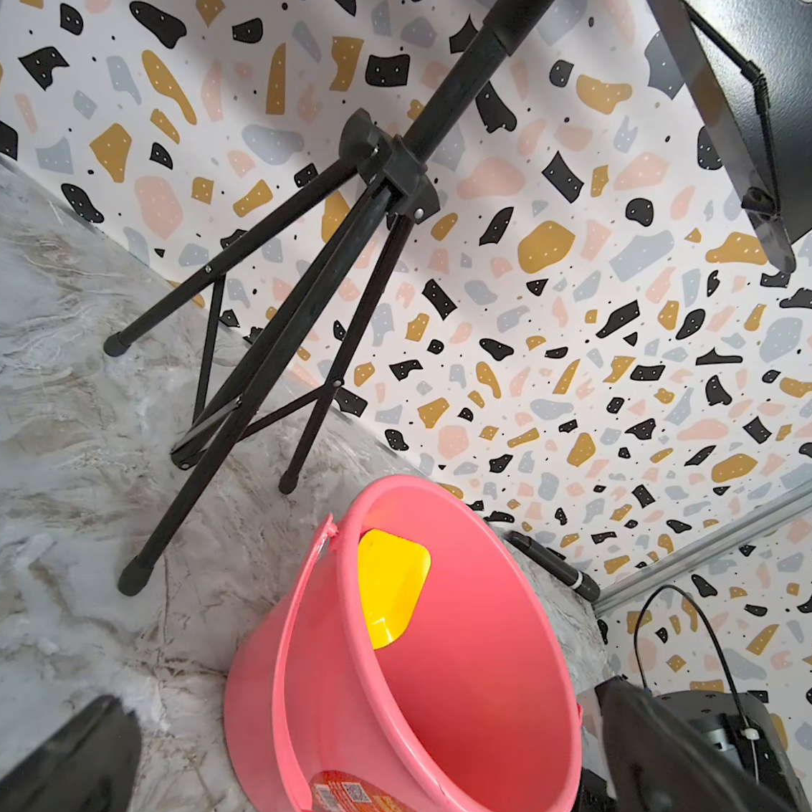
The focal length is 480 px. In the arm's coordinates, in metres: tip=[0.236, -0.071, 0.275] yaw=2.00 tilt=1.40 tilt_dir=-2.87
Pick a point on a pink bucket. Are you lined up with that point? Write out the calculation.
Pink bucket: at (444, 718)
Where the gripper would land if it went straight down: below the image
Offset right in the image ~ 0.248 m
Offset up in the image ~ 0.122 m
Image right, in the arm's axes = (cos(yaw), sin(yaw)) = (cos(2.00), sin(2.00)) = (-0.416, 0.909)
Image up, in the arm's axes = (-sin(yaw), cos(yaw)) = (-0.909, -0.416)
Move = offset right * image right + offset up * image up = 0.248 * (-0.416, 0.909) + 0.122 * (-0.909, -0.416) = (-0.214, 0.175) m
Goal = tip + move = (0.236, -0.071) + (-0.214, 0.175) = (0.022, 0.104) m
Distance to move = sqrt((-0.214)**2 + 0.175**2) = 0.276 m
Lined up (within 0.02 m)? 0.276 >= 0.02, so no
